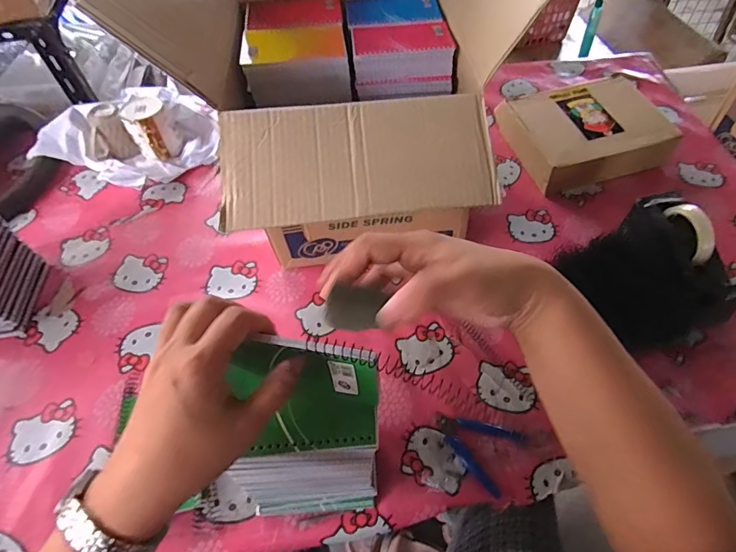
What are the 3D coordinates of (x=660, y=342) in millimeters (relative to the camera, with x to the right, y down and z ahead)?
(414, 95, 577)

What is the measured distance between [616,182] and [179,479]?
0.825 metres

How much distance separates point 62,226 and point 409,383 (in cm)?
67.0

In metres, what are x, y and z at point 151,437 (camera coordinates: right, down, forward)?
(-0.122, 0.092, 0.266)

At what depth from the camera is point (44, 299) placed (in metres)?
0.749

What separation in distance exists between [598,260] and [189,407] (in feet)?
2.162

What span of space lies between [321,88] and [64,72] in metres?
0.716

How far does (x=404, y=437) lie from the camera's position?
56.4 centimetres

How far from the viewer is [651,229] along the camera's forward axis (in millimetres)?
632

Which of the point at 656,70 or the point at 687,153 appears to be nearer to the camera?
the point at 687,153

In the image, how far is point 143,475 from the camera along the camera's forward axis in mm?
261

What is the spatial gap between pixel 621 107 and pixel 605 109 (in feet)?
0.097

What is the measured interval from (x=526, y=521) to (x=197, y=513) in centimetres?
40.6

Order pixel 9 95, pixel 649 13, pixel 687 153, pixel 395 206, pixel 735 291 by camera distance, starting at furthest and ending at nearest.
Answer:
pixel 649 13
pixel 9 95
pixel 687 153
pixel 735 291
pixel 395 206

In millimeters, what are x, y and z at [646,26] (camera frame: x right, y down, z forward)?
(1035, -926, 1518)

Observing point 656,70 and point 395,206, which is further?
point 656,70

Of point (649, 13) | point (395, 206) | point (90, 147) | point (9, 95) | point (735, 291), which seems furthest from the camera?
point (649, 13)

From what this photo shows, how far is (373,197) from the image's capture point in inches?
18.27

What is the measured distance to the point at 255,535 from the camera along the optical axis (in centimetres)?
52.6

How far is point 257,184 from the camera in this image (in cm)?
48.4

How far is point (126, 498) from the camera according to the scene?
25.8cm

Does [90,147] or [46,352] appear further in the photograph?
[90,147]

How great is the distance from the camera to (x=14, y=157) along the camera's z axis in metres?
0.970
